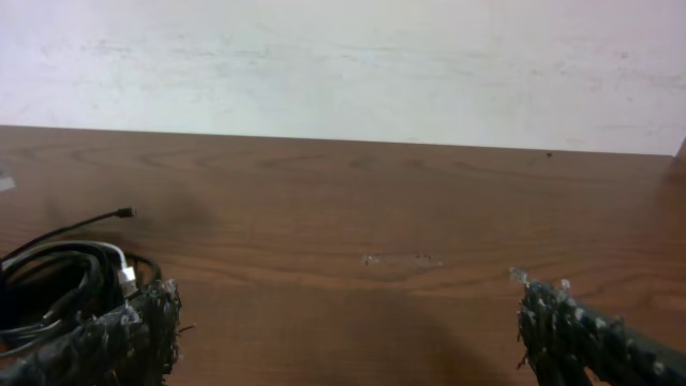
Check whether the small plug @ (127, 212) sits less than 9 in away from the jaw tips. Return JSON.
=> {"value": false}
